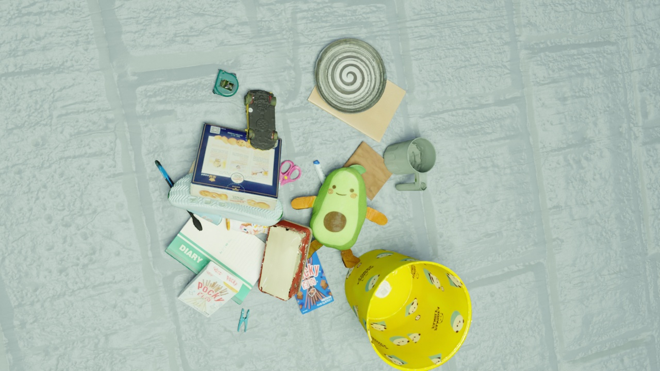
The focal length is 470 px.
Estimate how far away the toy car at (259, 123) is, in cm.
106.4
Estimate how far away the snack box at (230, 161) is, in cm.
102.8
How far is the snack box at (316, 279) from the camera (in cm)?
114.1
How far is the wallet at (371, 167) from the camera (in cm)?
116.5
